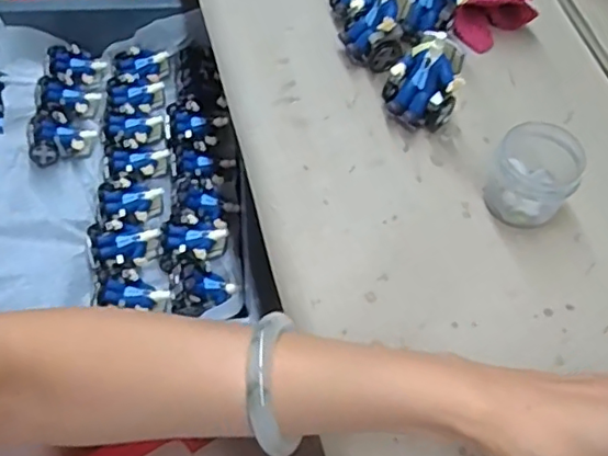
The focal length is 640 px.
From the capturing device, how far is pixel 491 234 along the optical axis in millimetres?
420

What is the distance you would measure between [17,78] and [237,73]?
1.180 feet

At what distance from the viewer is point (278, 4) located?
544 millimetres

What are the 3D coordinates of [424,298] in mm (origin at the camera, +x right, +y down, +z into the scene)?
(72, 43, 388)

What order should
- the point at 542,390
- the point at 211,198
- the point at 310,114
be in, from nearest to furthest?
1. the point at 542,390
2. the point at 310,114
3. the point at 211,198

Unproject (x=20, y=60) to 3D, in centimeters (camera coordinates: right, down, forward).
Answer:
(-31.8, -18.8, 72.2)

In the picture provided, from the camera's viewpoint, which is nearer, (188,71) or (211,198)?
(211,198)

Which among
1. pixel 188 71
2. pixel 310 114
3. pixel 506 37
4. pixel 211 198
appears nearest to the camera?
pixel 310 114

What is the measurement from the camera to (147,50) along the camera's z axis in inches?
28.94

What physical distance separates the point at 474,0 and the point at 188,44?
353mm

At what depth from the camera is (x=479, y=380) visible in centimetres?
28.5

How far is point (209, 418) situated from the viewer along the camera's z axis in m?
0.30

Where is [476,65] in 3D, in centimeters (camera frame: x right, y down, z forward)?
(13.6, -12.8, 50.7)

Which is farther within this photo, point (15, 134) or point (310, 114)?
point (15, 134)

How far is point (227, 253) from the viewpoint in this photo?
612 mm

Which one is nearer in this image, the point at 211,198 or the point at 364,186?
the point at 364,186

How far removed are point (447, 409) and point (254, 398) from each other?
0.277 ft

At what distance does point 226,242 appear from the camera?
0.61 metres

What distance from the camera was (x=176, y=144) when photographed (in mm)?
670

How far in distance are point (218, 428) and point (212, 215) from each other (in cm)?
33.7

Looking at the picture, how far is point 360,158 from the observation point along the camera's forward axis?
44.9 centimetres

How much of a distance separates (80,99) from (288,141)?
351 millimetres

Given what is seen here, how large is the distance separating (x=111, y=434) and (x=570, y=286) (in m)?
0.28
